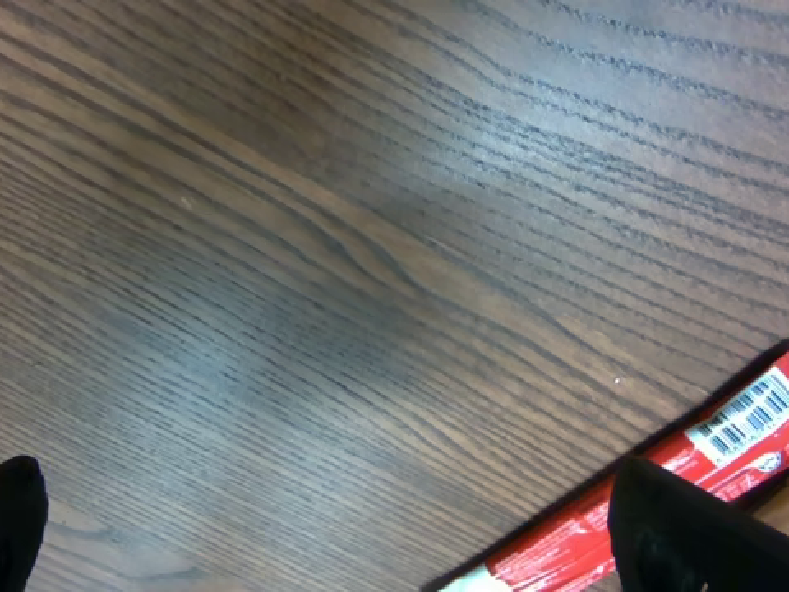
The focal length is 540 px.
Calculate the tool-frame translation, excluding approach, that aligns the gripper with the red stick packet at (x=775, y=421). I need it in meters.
0.144 m to the right, 0.036 m down

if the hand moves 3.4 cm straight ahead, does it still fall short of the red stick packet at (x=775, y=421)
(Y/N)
Y

